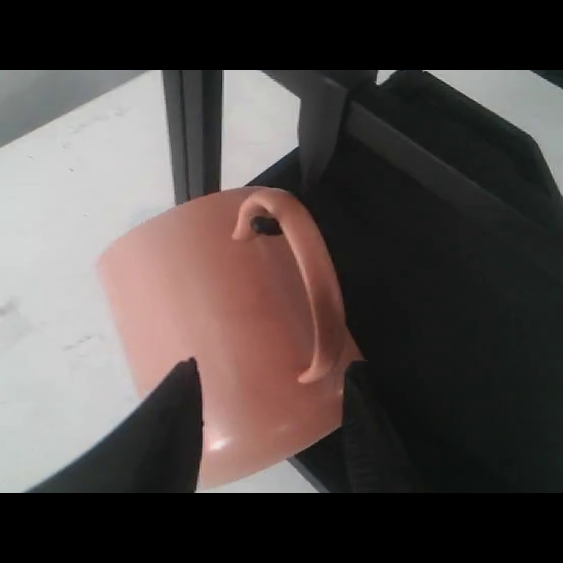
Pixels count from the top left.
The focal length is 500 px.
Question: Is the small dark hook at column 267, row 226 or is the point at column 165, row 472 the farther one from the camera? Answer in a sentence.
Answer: Of the pair the small dark hook at column 267, row 226 and the point at column 165, row 472, the one farther out is the small dark hook at column 267, row 226.

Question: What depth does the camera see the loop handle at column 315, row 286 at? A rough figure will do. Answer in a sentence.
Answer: The camera sees the loop handle at column 315, row 286 at a depth of 0.15 m.

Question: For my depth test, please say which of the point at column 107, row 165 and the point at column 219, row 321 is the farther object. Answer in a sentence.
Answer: Comparing the point at column 219, row 321 and the point at column 107, row 165, the more distant object is the point at column 107, row 165.

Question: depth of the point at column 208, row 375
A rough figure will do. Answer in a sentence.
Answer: Measured from the camera, the point at column 208, row 375 is 0.17 m away.

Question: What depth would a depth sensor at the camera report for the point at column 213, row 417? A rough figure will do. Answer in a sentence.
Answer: The point at column 213, row 417 lies at roughly 0.16 m from the camera.

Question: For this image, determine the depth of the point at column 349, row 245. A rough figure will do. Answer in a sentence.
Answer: The photo places the point at column 349, row 245 at a depth of 0.30 m.

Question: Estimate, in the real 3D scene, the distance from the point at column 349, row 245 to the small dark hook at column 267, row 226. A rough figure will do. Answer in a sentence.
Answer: The Euclidean distance from the point at column 349, row 245 to the small dark hook at column 267, row 226 measures 0.15 m.

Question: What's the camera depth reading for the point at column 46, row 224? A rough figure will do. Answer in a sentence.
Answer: The photo places the point at column 46, row 224 at a depth of 0.48 m.

